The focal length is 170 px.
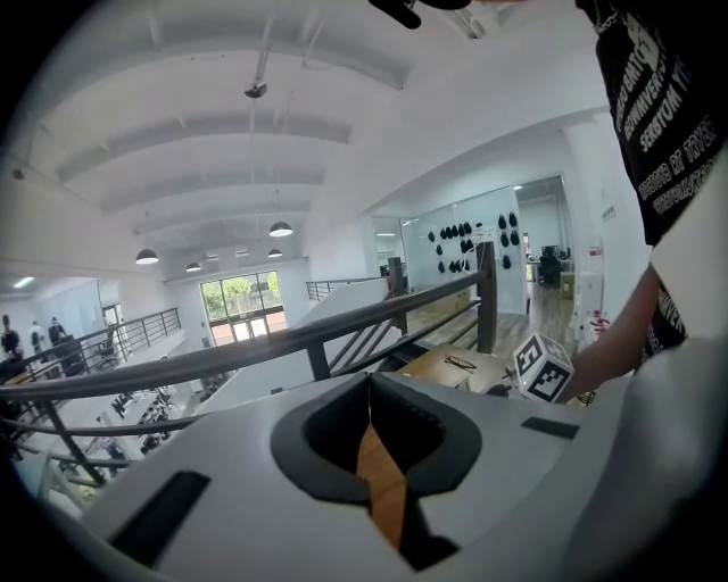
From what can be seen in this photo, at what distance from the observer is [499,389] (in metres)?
0.24

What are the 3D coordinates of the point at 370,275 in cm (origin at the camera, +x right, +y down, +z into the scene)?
(7.7, -29.6, 358.9)

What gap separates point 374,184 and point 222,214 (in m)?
4.36

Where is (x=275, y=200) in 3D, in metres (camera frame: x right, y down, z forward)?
(-2.600, -2.560, 4.276)

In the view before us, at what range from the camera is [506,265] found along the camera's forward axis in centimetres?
266.3

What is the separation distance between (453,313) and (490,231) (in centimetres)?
276.4

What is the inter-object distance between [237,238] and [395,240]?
16.451 ft

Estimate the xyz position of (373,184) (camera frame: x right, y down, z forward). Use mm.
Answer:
(110, -1649, 2448)

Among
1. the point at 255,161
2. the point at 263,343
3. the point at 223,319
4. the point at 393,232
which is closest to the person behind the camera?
the point at 263,343

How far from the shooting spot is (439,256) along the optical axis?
12.741 feet

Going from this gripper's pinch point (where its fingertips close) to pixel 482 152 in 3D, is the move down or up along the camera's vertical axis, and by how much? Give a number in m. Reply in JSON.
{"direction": "up", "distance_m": 1.415}

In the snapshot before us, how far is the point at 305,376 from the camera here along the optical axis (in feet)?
6.34

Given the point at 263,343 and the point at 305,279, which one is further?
the point at 305,279

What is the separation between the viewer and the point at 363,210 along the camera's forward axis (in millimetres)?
2825

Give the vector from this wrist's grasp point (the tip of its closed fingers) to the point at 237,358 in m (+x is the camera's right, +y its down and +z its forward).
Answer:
(-0.405, 0.159, 0.324)

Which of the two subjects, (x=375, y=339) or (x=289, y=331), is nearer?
(x=289, y=331)

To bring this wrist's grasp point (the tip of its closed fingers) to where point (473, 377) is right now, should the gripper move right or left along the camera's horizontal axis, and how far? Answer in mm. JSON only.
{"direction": "right", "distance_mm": 393}

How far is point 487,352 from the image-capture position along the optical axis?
1490 mm

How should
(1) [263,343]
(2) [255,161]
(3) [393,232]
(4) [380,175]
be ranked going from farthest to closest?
1. (3) [393,232]
2. (2) [255,161]
3. (4) [380,175]
4. (1) [263,343]

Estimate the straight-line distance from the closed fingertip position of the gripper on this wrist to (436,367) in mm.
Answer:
677

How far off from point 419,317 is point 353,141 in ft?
12.32

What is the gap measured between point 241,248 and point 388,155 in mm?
5290

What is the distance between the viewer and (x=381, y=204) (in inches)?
102.44

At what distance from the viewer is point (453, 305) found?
11.135 ft

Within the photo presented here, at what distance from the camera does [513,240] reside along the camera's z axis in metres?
2.46

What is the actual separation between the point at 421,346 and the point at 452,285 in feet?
4.89

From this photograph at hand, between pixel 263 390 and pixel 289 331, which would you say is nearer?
pixel 289 331
